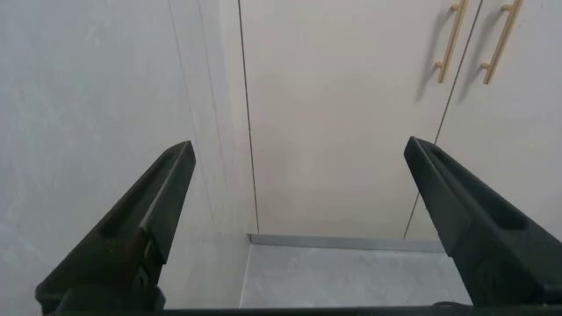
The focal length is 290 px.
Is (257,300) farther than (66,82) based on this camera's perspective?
Yes

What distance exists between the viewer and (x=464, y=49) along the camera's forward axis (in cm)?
55.0

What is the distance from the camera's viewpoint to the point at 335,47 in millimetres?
558

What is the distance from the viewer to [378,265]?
814mm

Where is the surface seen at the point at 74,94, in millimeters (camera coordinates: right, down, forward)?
(-150, -49, 209)

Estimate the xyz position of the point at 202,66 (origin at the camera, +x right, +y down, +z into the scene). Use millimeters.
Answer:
(-124, -151, 456)

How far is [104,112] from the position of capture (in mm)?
240

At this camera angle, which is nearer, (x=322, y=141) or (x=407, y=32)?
(x=407, y=32)

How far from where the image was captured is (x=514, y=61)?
0.557m

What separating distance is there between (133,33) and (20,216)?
189 mm

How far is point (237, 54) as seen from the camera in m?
0.570

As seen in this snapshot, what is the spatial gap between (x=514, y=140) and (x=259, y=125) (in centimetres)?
58.4

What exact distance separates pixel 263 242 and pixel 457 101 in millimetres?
635

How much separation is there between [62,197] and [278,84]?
1.526 ft

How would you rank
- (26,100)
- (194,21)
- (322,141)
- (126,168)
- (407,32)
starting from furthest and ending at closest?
(322,141) > (407,32) > (194,21) > (126,168) > (26,100)

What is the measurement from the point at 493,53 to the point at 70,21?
2.195ft

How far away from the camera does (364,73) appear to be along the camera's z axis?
58.3cm

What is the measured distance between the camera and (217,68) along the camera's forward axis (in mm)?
531

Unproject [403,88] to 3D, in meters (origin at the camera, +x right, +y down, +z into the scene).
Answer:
(0.256, -0.152, 0.597)

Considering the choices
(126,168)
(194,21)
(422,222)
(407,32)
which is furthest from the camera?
(422,222)

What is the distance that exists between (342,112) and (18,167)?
55.8 cm

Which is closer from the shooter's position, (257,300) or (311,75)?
(311,75)

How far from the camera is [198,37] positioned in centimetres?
43.2
